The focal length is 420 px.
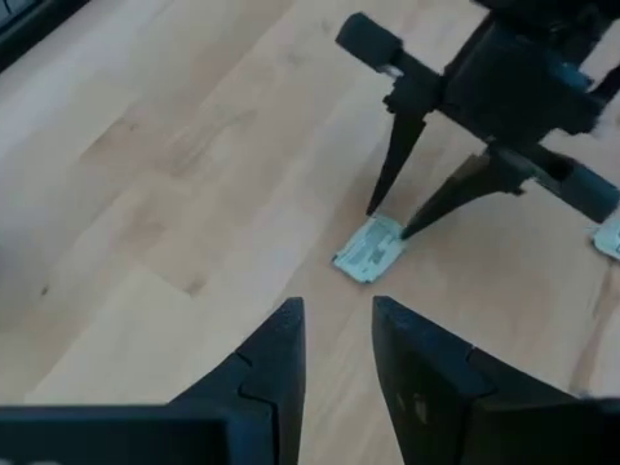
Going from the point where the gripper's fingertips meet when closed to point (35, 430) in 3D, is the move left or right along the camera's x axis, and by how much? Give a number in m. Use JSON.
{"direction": "left", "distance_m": 0.030}

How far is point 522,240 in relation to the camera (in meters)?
0.299

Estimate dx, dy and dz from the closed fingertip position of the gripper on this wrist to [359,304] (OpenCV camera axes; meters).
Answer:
(0.025, 0.026, 0.162)

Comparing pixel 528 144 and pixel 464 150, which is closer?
pixel 528 144

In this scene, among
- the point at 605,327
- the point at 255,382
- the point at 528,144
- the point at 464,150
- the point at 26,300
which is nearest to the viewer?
the point at 255,382

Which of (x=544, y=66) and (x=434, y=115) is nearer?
(x=544, y=66)

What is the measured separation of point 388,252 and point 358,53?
128 mm

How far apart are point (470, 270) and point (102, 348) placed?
242 millimetres

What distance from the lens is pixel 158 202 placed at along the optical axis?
29.3 centimetres

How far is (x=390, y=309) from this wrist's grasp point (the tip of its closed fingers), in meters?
0.018

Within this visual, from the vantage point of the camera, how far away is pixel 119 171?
0.302m

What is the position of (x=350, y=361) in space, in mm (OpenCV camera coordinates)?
(25, 79, 256)

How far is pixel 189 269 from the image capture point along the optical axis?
273mm

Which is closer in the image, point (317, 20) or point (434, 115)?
point (434, 115)

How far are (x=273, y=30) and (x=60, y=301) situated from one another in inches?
10.97

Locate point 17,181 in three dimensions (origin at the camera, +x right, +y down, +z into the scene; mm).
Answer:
(-211, -37, 293)

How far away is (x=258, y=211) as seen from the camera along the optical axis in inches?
11.61

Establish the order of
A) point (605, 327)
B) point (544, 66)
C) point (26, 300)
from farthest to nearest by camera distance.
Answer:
point (605, 327)
point (26, 300)
point (544, 66)

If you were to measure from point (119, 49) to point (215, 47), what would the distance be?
0.265 ft

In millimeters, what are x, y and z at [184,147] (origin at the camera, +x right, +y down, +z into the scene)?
(-95, -64, 313)

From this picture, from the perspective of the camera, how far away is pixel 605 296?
286 millimetres

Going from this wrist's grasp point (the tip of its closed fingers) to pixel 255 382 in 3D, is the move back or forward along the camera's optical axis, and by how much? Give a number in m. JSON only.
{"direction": "back", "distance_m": 0.047}

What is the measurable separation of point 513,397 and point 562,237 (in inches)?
11.34

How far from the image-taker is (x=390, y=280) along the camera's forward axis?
279 mm

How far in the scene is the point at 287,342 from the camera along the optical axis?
7.7cm

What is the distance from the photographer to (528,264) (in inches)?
11.48

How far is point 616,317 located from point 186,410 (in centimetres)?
32.8
